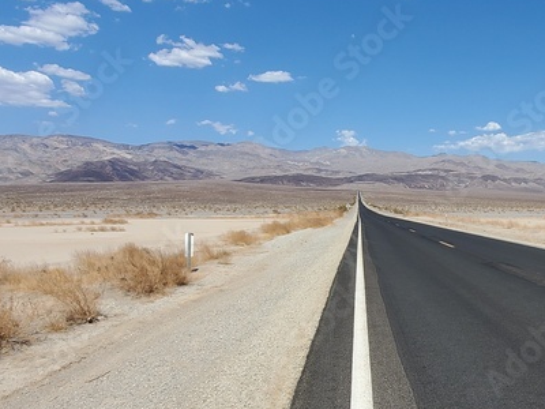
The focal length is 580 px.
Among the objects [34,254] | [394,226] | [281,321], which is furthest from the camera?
[394,226]

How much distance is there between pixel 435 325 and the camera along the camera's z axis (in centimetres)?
770

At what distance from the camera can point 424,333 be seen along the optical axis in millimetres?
7241

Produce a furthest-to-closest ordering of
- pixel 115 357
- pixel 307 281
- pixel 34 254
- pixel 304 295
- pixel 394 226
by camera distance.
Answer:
pixel 394 226, pixel 34 254, pixel 307 281, pixel 304 295, pixel 115 357

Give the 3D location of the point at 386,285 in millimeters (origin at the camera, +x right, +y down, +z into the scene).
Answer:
(2432, 1728, 12000)

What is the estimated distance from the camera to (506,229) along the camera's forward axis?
1419 inches

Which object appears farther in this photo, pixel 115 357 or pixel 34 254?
pixel 34 254

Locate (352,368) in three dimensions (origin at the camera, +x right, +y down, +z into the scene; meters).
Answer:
(0.82, 1.67, 5.79)

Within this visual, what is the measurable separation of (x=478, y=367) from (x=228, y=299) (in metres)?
6.83

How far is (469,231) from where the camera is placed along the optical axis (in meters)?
34.3

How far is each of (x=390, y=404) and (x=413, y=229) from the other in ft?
104

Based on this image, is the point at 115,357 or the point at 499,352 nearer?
the point at 499,352

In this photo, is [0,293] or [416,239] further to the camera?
[416,239]

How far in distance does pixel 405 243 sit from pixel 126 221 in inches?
1117

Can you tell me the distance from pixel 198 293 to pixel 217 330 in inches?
181

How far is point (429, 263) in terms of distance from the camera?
621 inches

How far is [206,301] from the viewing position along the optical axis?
38.5 ft

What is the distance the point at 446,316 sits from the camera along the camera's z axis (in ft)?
27.0

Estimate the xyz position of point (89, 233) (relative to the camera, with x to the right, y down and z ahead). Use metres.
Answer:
(-9.43, 1.69, 34.72)

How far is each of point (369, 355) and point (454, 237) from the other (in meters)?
22.1

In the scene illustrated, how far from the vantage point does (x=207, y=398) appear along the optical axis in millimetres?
5310

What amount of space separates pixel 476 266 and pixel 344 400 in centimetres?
1083

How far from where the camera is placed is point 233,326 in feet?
28.2
